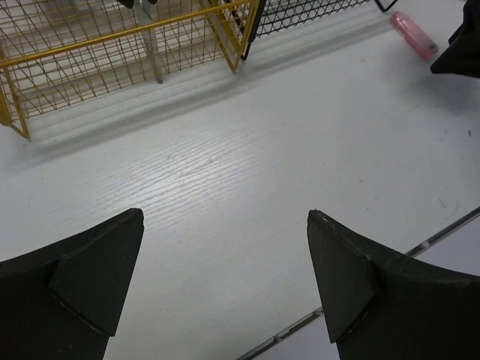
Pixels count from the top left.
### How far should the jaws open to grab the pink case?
2.7 centimeters

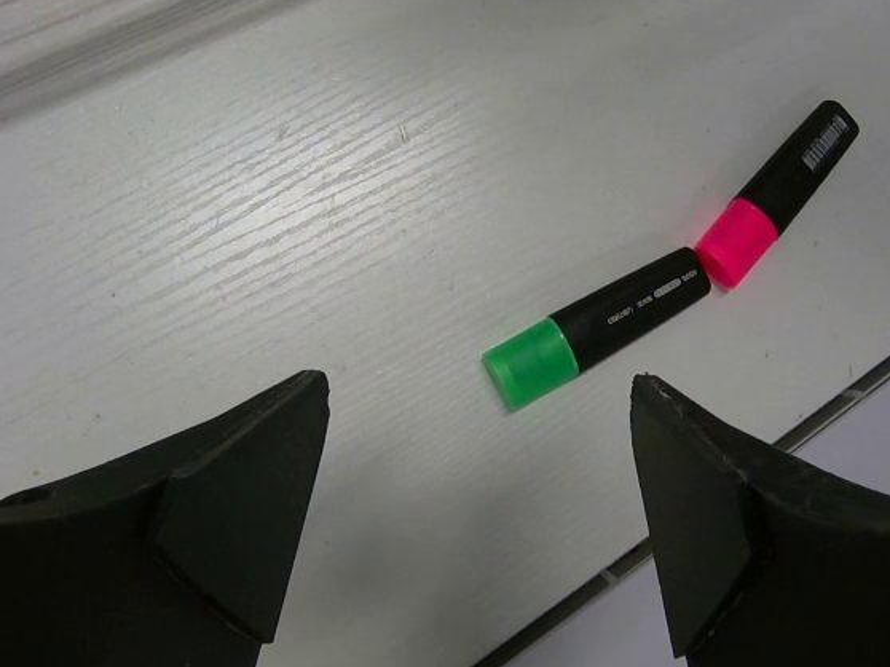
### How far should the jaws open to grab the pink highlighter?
2.6 centimeters

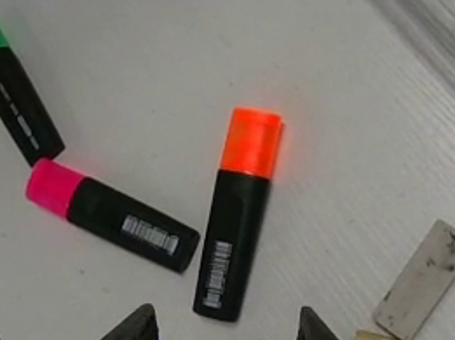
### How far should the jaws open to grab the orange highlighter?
2.6 centimeters

